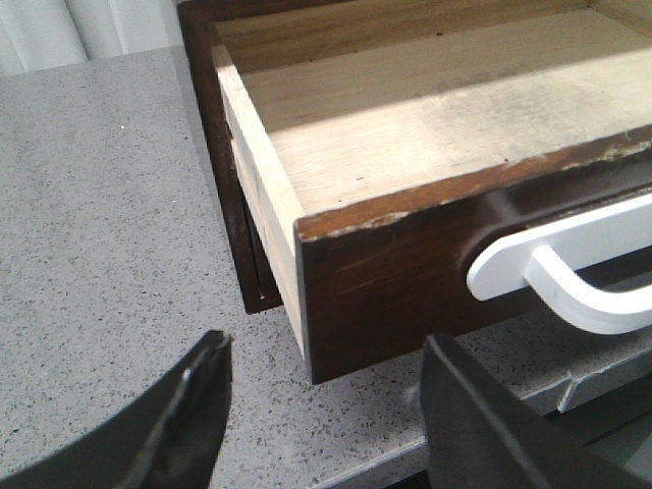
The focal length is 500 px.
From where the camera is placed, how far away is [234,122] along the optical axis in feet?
0.705

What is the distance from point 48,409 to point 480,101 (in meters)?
0.327

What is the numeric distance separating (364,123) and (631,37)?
0.236 m

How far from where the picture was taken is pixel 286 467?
275 millimetres

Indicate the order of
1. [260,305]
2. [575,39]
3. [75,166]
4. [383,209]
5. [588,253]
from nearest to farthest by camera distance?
[383,209], [588,253], [260,305], [575,39], [75,166]

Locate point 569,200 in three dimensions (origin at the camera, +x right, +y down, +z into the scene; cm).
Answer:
(8.0, -0.8, 16.7)

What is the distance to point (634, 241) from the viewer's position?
0.610ft

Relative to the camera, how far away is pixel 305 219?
144mm

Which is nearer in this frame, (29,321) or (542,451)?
(542,451)

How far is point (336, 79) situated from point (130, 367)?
0.227 metres

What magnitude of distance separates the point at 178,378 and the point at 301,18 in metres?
0.260

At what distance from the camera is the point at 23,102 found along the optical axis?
59.7 centimetres

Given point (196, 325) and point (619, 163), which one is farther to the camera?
point (196, 325)

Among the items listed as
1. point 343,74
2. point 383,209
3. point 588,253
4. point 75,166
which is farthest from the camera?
point 75,166

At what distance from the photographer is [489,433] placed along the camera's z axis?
76 mm

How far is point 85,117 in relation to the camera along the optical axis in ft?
1.856

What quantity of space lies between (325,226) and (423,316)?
0.063 m

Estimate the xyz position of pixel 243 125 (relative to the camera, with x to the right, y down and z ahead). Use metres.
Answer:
(-0.032, -0.038, 0.192)

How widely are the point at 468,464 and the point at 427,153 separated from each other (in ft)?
0.724

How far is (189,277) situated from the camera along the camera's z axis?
380mm

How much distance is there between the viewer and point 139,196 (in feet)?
1.501

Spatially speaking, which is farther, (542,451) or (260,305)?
(260,305)

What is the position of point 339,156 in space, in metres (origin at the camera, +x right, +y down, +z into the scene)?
(0.007, -0.038, 0.281)
